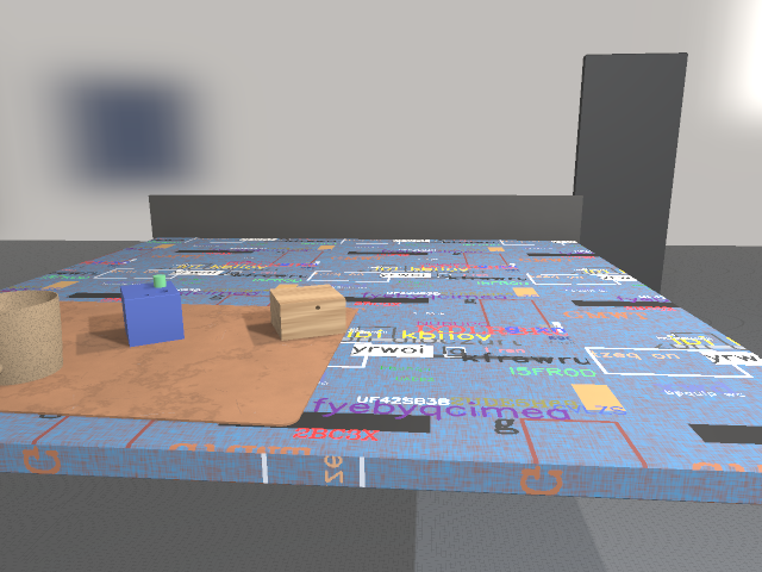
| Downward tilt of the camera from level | 14 degrees |
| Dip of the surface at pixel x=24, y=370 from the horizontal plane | 84 degrees |
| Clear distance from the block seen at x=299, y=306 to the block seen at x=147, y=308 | 0.10 metres |
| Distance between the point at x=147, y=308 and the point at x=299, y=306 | 0.17 metres |
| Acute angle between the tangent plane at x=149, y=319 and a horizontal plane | 90 degrees |
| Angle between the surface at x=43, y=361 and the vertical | 5 degrees |
